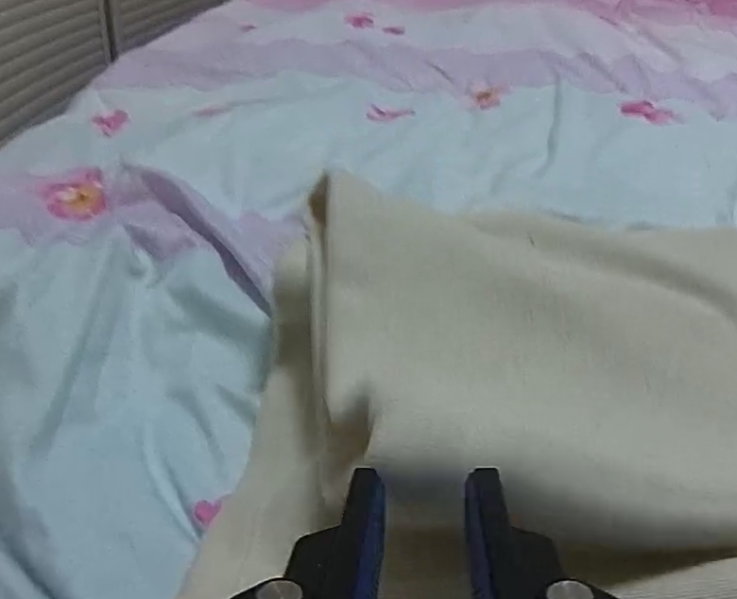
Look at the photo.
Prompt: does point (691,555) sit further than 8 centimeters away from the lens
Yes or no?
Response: Yes

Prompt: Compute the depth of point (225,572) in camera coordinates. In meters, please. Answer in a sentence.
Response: From the viewpoint of this photo, point (225,572) is 0.190 meters away.

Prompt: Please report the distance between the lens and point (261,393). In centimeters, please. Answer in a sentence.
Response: Point (261,393) appears at a camera distance of 27.6 centimeters.

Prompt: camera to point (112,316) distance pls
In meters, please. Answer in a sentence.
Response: Point (112,316) appears at a camera distance of 0.300 meters.

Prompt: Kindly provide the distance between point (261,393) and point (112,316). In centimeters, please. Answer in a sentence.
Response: As the crow flies, point (261,393) to point (112,316) is 10.0 centimeters.

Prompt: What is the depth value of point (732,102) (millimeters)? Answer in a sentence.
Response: Relative to the camera, point (732,102) sits at a depth of 544 millimeters.

